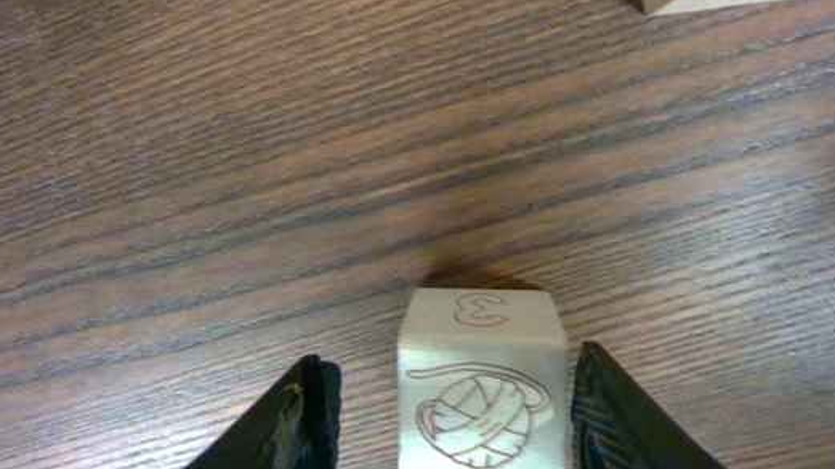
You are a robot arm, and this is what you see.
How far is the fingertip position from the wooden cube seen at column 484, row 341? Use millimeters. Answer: The gap is 16 millimetres.
